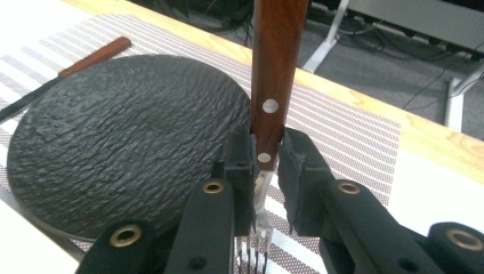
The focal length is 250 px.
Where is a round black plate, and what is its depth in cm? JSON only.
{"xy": [118, 139], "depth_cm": 22.9}
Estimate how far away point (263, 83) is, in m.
0.073
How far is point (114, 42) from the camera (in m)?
0.318
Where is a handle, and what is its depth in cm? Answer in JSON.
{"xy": [103, 54], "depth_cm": 30.3}
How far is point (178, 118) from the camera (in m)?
0.250
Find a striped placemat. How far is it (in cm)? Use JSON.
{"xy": [355, 136], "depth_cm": 27.2}
